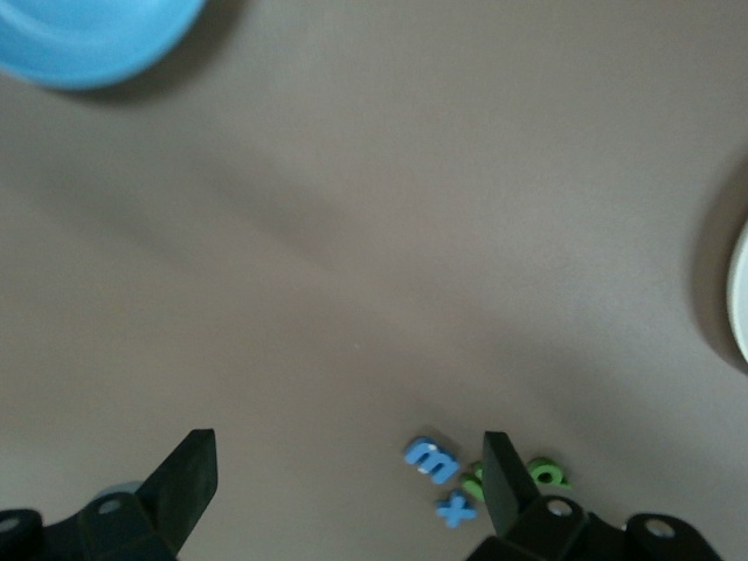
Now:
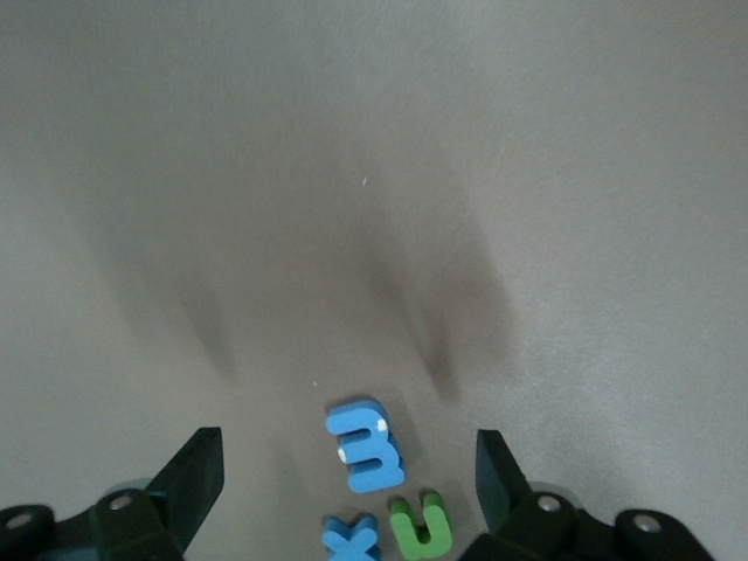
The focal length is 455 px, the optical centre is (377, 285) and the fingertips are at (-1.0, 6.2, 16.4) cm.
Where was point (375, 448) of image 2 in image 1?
[436, 458]
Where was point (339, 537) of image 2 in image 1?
[444, 508]
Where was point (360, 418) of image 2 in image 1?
[420, 449]
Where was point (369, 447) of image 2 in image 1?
[433, 459]
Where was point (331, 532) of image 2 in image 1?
[440, 508]
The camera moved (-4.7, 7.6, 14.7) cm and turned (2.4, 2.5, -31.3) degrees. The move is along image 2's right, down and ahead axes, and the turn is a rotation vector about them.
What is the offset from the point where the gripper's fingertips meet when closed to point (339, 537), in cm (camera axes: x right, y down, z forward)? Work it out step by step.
In image 1: (444, 508)
Lens distortion: small
With the camera's turn undone = (444, 508) rotated by (-2.4, -2.5, 31.3) degrees = (293, 529)
Shift in x = 293 - 339 = -46 px
Pixels from centre = 293 - 377 = -84 px
Depth = (focal length * move right - pixels from centre * move ahead) / shift = (455 * (-4.7) - (-84) * 14.7) / (-46) = (-2138.5 - (-1234.8)) / (-46) = -903.7 / (-46) = 19.6 cm
Right of the camera = (x - centre x) * depth / focal length = (339 - 377) * 19.6 / 455 = -1.6 cm
Down from the camera = (y - centre y) * depth / focal length = (537 - 285) * 19.6 / 455 = 10.9 cm
From the fingertips = (right, down, depth) - fingertips = (-1.6, 10.9, 19.6) - (-1.0, 6.2, 16.4) = (-0.6, 4.7, 3.2) cm
Between the fingers? no
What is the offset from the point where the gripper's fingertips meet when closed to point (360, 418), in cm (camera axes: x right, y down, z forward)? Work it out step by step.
In image 1: (420, 449)
Lens distortion: small
With the camera's turn undone = (420, 449) rotated by (-2.4, -2.5, 31.3) degrees = (303, 463)
Shift in x = 303 - 360 = -57 px
Pixels from centre = 303 - 377 = -74 px
Depth = (focal length * move right - pixels from centre * move ahead) / shift = (455 * (-4.7) - (-74) * 14.7) / (-57) = (-2138.5 - (-1087.8)) / (-57) = -1050.7 / (-57) = 18.4 cm
Right of the camera = (x - centre x) * depth / focal length = (360 - 377) * 18.4 / 455 = -0.7 cm
Down from the camera = (y - centre y) * depth / focal length = (418 - 285) * 18.4 / 455 = 5.4 cm
From the fingertips = (right, down, depth) - fingertips = (-0.7, 5.4, 18.4) - (-1.0, 6.2, 16.4) = (0.3, -0.8, 2.0) cm
Between the fingers? no
